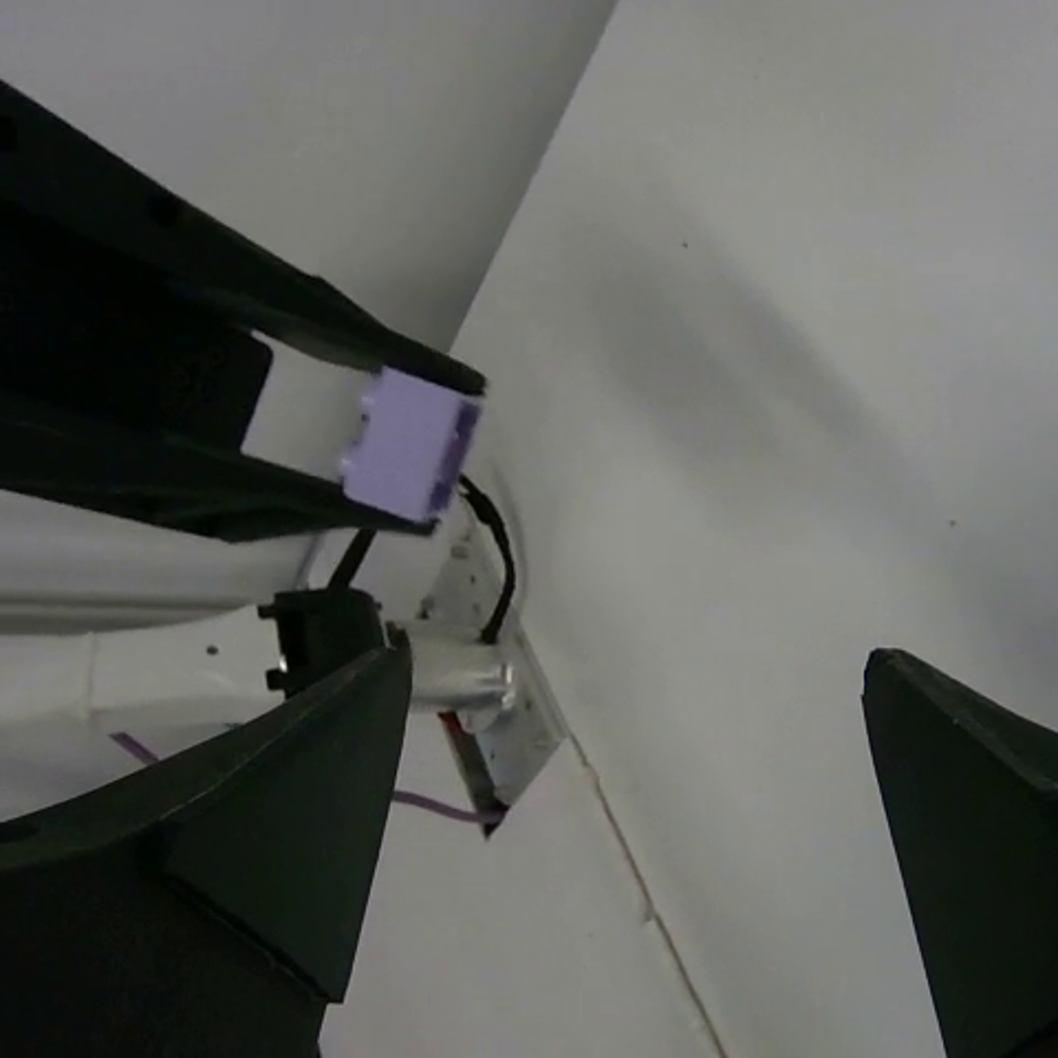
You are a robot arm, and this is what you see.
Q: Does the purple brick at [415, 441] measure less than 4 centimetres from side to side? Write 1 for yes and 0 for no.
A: 1
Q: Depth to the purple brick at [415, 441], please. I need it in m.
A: 0.203
